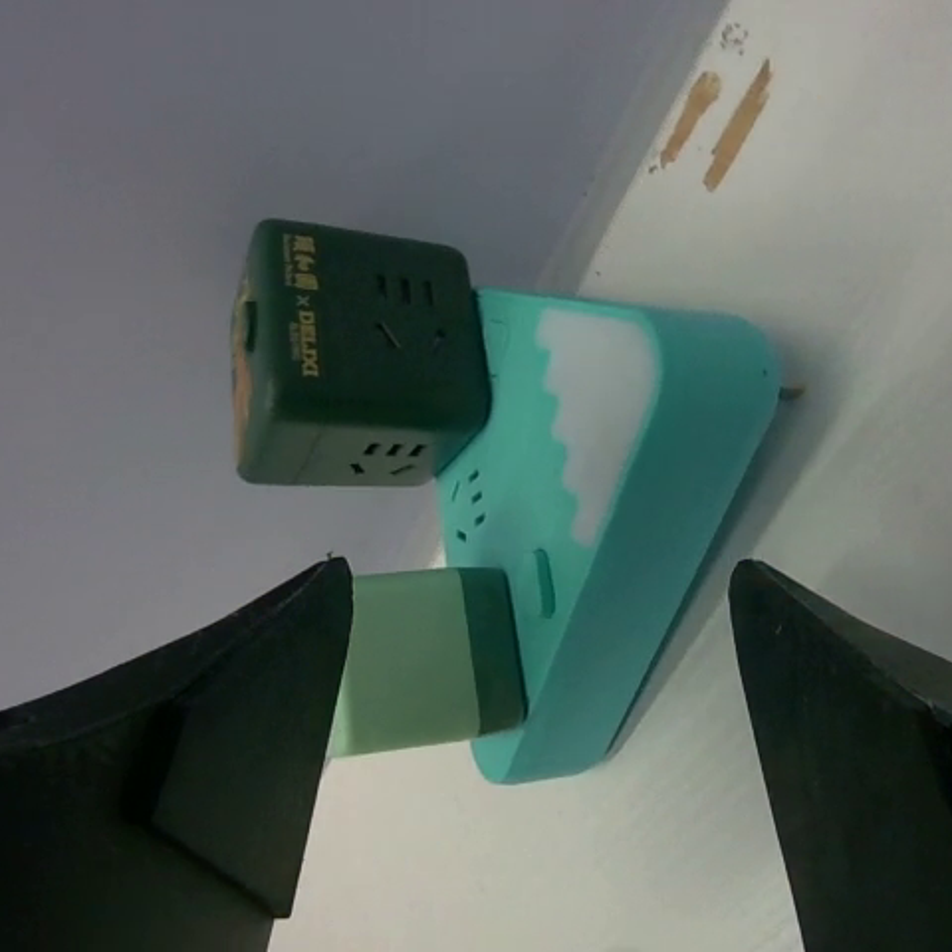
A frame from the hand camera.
If I'm facing the camera, should I look to my right or left of the teal power strip to find the dark green adapter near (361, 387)?
Right.
Using column numbers that increase to the right, is the column of the dark green adapter the smaller number compared with the teal power strip?
Yes.
